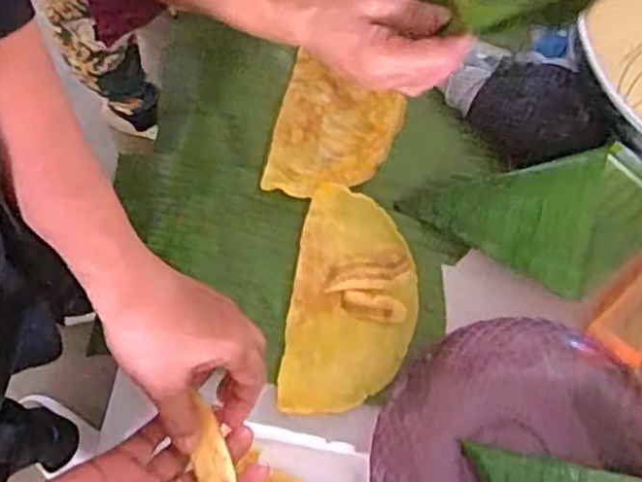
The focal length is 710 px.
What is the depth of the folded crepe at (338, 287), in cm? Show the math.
Edges: (363, 194), (327, 415)
Real span: about 16.9 cm
Span in the image = sqrt((363 - 327)^2 + (415 - 194)^2) = 224 px
Distance = focal length * real span / span in the image = 710 * 16.9 / 224 = 53.6 cm
